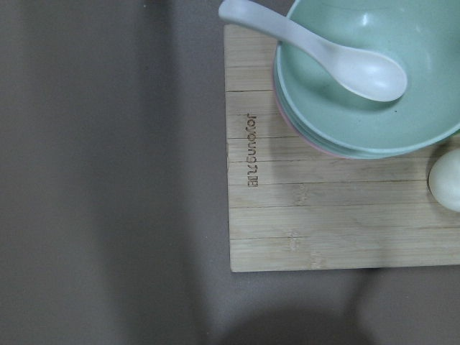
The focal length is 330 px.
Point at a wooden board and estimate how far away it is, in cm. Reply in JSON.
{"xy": [320, 211], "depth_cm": 33.1}
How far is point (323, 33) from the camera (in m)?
0.255
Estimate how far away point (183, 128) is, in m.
0.333
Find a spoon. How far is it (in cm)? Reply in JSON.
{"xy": [368, 73], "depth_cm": 25.7}
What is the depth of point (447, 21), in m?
0.233
